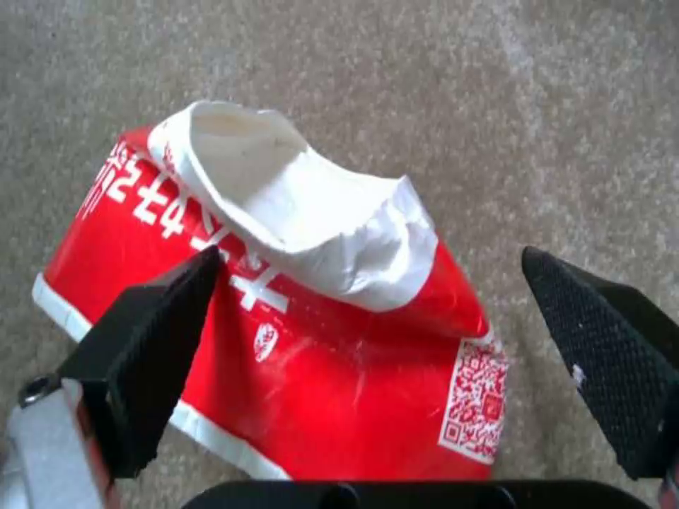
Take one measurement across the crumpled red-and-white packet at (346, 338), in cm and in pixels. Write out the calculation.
Actual size ≈ 15.9 cm
Edges: (91, 187), (501, 430)
Size in pixels = sqrt((501 - 91)^2 + (430 - 187)^2) = 477 px
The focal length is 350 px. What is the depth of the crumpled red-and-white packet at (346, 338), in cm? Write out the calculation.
Depth = focal length * actual size / size in pixels = 350 * 15.9 / 477 = 11.7 cm
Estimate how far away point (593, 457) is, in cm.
13.3
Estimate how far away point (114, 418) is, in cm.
6.8
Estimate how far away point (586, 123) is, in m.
0.176
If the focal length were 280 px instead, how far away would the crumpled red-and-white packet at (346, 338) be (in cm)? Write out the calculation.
Depth = focal length * actual size / size in pixels = 280 * 15.9 / 477 = 9.3 cm
